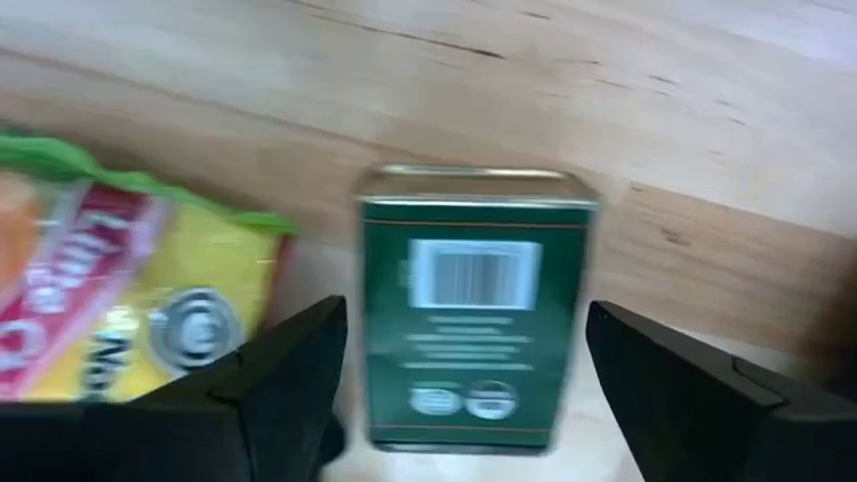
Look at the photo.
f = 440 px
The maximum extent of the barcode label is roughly 3.1 centimetres.
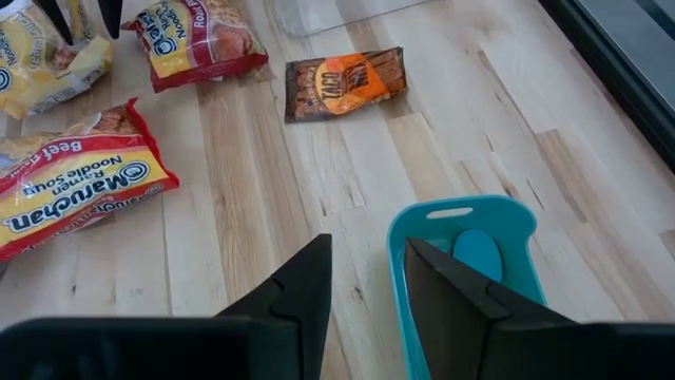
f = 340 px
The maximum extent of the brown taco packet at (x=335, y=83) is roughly 12.0 centimetres.
